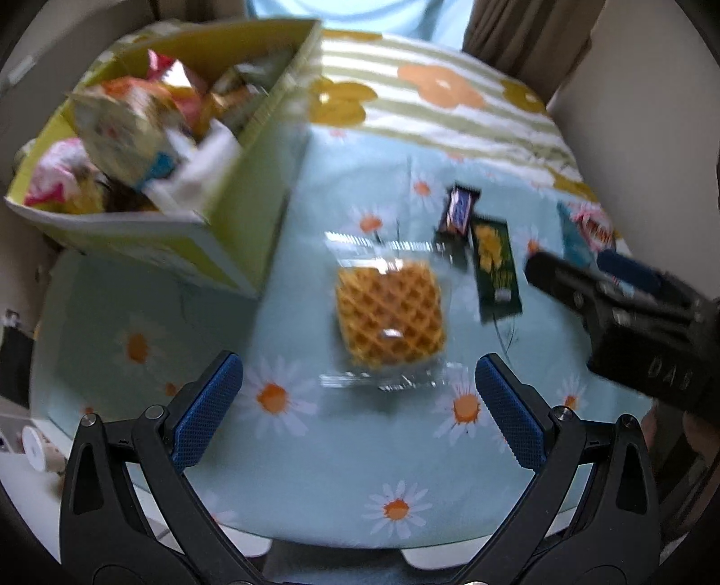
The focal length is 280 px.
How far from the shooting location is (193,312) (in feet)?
0.661

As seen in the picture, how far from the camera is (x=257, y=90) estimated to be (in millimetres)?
189

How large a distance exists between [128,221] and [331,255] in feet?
0.525

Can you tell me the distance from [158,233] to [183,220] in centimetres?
3.2

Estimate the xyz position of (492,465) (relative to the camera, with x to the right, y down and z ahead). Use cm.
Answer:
(11.5, 16.4, 17.8)

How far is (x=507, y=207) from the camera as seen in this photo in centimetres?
29.1

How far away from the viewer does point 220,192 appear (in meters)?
0.109

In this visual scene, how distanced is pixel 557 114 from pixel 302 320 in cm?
143.5

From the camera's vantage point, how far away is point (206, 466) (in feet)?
0.497

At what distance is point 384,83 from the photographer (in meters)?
0.691

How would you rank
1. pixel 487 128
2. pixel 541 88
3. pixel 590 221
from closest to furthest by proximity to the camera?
pixel 590 221
pixel 487 128
pixel 541 88

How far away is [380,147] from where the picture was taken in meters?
0.311

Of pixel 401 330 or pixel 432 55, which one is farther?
pixel 432 55

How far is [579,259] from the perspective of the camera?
238 mm

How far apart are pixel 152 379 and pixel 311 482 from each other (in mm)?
156

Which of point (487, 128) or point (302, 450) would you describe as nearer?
point (302, 450)

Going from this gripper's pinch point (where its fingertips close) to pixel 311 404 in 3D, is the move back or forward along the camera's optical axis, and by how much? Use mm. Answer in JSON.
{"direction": "forward", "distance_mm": 54}

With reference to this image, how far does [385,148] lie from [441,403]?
0.285 meters

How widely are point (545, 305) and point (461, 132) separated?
1.920ft

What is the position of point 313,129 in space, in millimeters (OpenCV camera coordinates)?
(-59, -184, 306)

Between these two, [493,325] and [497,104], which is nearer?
[493,325]

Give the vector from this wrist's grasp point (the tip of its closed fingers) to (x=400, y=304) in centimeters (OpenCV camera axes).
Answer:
(3.0, -1.4, 7.5)

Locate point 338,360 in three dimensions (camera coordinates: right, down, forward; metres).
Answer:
(-0.017, 0.063, 0.201)

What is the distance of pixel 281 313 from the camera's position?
0.210m

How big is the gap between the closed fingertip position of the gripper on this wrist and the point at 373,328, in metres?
0.066

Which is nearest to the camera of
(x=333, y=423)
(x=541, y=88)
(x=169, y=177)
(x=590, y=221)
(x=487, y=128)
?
(x=169, y=177)

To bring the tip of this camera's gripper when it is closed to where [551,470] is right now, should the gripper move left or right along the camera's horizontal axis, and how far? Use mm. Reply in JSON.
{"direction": "right", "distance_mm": 45}
